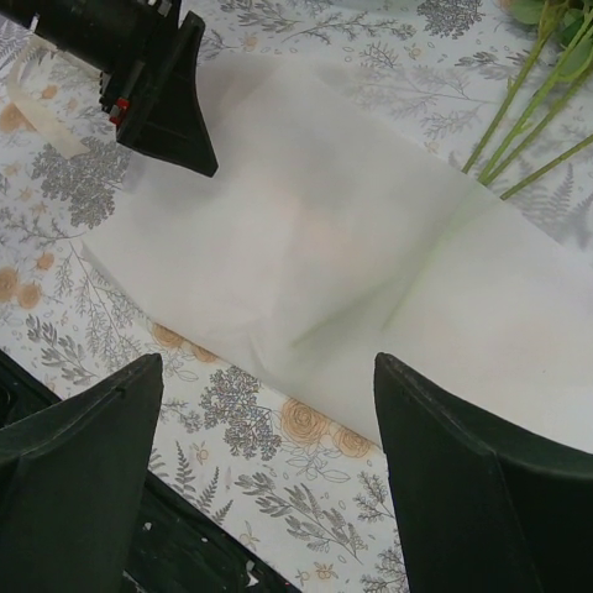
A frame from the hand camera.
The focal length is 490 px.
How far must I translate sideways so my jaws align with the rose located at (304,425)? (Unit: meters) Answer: Right by 0.027 meters.
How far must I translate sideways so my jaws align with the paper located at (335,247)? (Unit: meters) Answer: Right by 0.055 meters.
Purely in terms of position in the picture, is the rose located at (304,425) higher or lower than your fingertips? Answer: Lower.
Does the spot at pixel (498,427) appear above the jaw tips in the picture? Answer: No.
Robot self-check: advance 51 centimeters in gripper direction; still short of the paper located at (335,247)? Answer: No.
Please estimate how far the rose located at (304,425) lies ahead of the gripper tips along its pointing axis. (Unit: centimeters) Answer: 9.0 centimeters.
